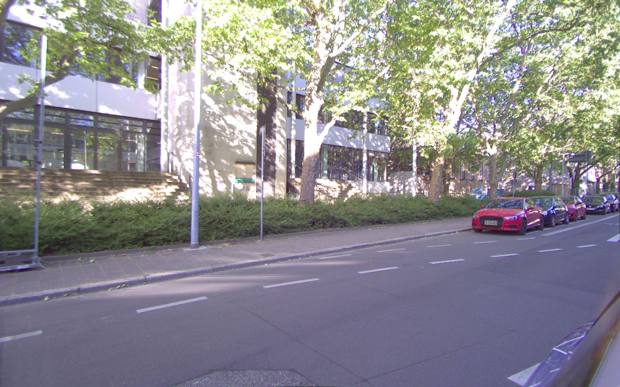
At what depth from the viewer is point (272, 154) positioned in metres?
19.3

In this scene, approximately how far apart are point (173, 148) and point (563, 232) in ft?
58.8

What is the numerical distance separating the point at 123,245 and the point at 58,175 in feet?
26.7

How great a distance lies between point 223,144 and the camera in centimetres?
1727

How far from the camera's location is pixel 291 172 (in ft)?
69.8

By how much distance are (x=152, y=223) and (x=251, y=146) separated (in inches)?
434

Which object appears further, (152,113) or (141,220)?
(152,113)

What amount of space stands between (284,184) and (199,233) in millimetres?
11663

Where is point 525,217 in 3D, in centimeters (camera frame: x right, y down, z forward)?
(826, 101, 1206)

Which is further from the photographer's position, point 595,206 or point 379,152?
point 379,152

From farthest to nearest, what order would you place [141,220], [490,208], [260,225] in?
[490,208]
[260,225]
[141,220]

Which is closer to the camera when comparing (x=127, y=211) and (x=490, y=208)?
(x=127, y=211)

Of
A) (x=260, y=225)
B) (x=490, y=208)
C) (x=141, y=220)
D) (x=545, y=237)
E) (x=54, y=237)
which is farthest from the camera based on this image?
(x=490, y=208)

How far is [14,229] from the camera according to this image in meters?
6.34

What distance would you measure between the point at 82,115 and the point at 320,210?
19036 millimetres

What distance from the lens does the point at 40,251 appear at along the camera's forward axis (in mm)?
6349

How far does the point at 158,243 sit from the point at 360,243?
5.39m

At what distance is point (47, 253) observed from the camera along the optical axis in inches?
254

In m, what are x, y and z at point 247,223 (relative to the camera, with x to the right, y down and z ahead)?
(-1.71, 0.95, 9.37)

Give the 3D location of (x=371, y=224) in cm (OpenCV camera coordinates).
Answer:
(261, 132, 1278)

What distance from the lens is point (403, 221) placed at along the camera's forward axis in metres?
14.2

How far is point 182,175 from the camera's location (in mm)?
16560

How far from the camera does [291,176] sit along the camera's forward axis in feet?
69.7
